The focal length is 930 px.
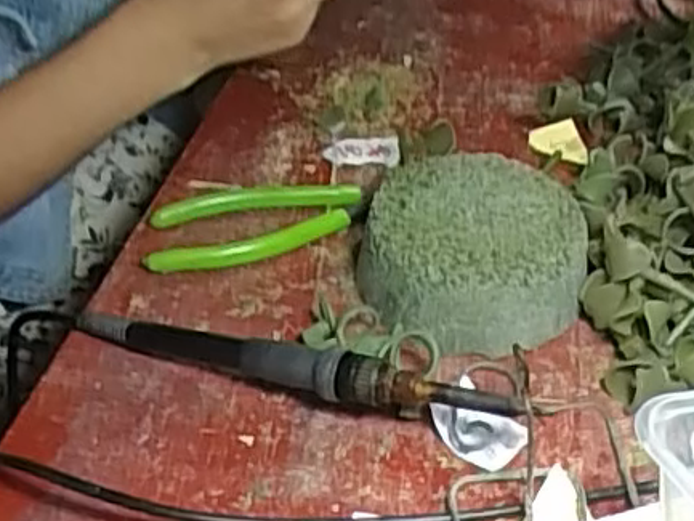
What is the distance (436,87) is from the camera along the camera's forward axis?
0.61 meters

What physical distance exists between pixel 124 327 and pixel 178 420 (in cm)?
5.6

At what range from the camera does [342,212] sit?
50.1 centimetres

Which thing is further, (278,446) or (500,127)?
(500,127)

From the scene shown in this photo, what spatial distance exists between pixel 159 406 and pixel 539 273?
6.86 inches

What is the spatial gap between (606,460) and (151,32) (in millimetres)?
310

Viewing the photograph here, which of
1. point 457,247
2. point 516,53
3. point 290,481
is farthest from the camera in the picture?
point 516,53

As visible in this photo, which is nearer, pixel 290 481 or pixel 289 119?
pixel 290 481

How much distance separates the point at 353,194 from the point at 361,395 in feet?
0.52

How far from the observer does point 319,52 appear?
25.02 inches

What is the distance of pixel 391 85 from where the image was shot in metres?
0.61

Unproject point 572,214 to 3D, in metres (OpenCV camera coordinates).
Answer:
(0.109, -0.023, 0.447)

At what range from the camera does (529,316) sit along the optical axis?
0.42 m

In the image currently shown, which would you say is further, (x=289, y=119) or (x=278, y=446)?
(x=289, y=119)

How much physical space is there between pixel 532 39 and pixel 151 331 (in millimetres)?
392

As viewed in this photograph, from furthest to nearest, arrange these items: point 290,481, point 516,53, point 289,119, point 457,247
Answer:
point 516,53 → point 289,119 → point 457,247 → point 290,481

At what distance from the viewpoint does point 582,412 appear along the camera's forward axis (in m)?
0.40

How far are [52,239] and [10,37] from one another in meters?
0.15

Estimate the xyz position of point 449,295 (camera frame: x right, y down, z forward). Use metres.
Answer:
(0.046, 0.016, 0.415)

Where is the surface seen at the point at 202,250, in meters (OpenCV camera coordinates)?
(-0.068, -0.003, 0.472)

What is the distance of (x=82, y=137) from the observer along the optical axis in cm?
51.8

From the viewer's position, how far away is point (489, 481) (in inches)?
14.56

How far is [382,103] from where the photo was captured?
23.56 inches
